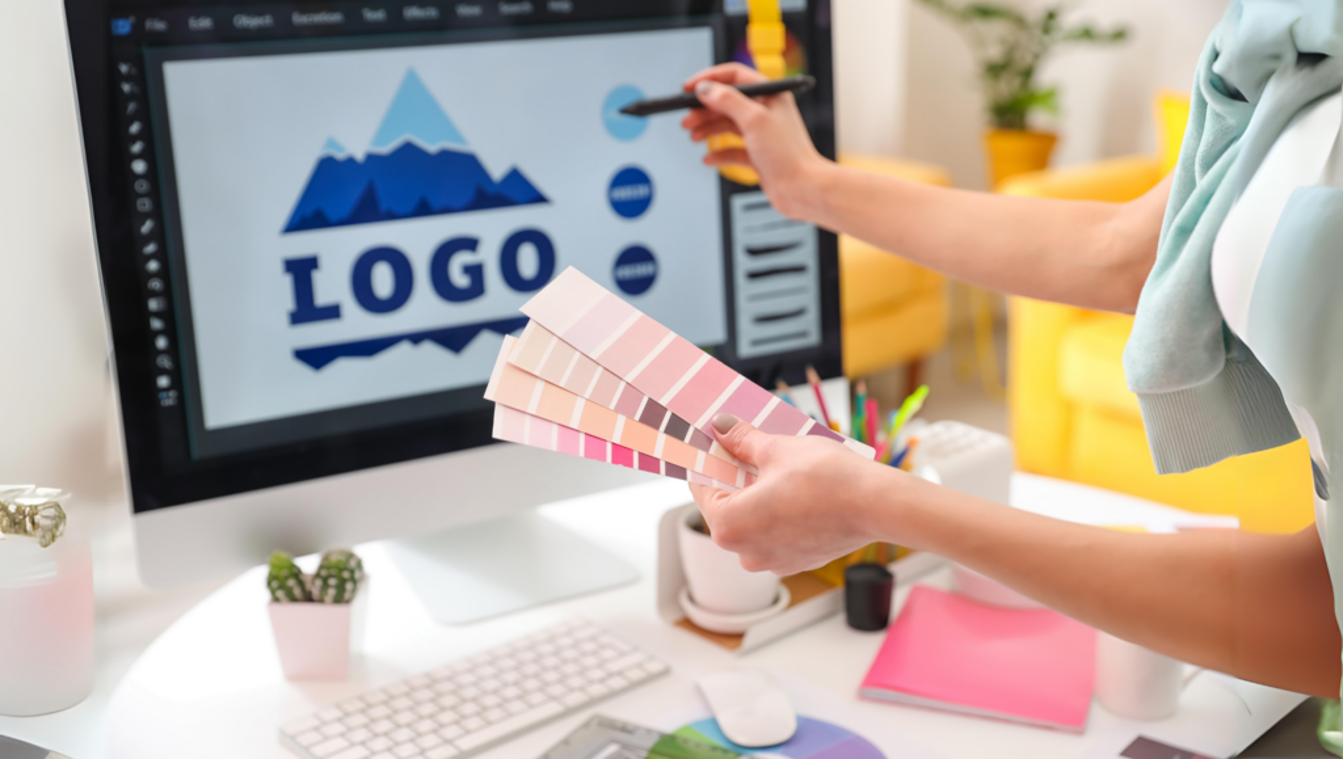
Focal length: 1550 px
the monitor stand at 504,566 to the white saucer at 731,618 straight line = 21 centimetres
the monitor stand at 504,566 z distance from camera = 127 centimetres
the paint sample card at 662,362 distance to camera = 94 centimetres
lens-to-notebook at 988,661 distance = 113 centimetres
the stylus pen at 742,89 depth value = 122 centimetres
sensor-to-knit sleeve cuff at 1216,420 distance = 86 centimetres
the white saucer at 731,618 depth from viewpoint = 117 centimetres
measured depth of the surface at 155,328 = 106 centimetres
